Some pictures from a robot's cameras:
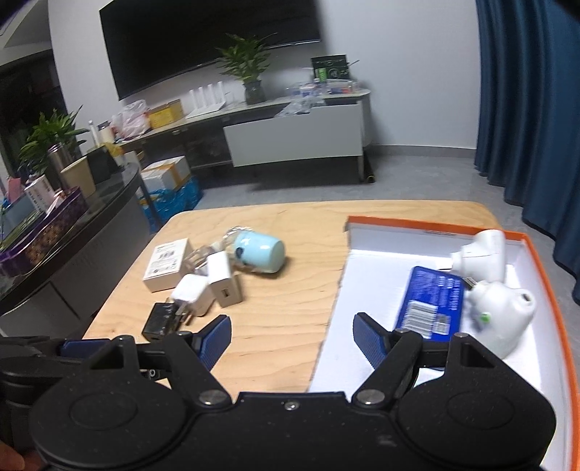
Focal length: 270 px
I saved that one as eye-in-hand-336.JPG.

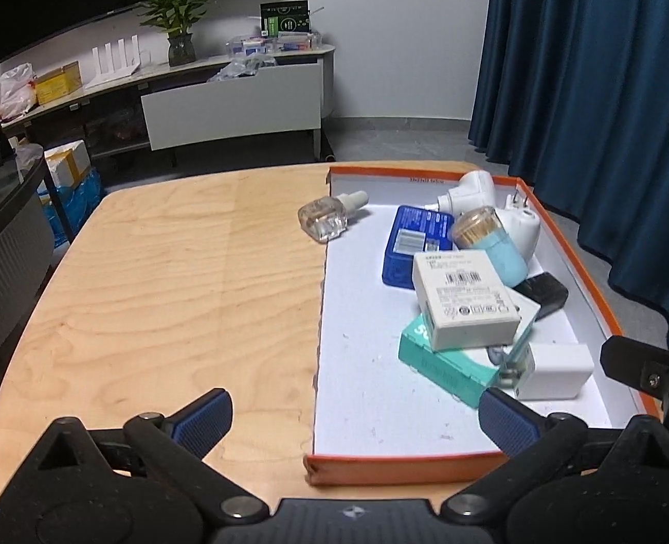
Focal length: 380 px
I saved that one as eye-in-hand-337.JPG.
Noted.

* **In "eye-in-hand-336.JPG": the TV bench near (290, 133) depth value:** 42.8 inches
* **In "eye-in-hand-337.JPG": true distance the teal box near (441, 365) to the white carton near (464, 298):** 1.9 inches
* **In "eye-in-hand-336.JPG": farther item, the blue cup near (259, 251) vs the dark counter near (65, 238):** the dark counter
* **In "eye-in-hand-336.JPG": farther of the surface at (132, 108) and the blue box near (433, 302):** the surface at (132, 108)
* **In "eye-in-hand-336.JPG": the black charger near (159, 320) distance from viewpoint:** 10.6 inches
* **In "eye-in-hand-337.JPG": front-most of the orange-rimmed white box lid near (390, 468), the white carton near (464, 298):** the orange-rimmed white box lid
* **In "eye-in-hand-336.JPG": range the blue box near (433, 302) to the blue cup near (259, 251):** 7.6 inches
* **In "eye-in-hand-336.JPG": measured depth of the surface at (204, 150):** 53.4 inches
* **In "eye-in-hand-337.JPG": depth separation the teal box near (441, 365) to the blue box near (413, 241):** 3.6 inches
